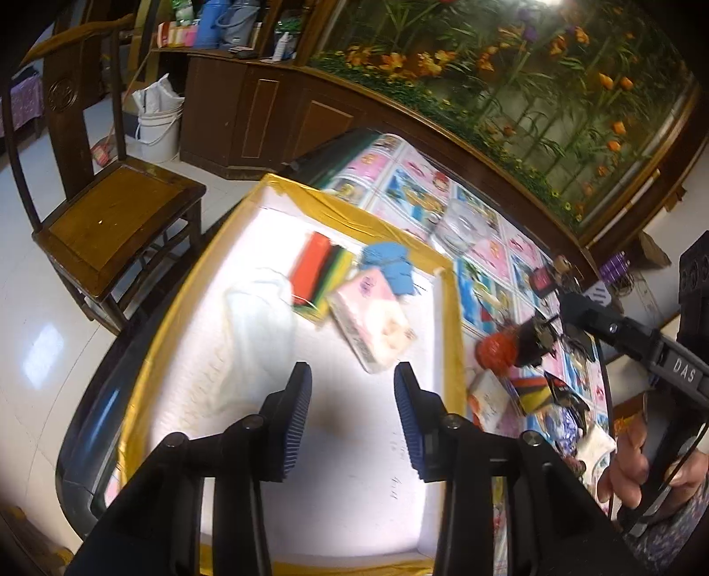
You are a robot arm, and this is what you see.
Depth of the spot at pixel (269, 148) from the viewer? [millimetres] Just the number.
1347
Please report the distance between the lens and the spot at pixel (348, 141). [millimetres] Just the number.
497
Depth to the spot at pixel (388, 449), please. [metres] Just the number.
0.203
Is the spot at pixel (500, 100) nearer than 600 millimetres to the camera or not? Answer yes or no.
No.
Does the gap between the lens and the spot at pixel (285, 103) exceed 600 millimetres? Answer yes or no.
Yes.
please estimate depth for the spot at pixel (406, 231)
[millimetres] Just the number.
390
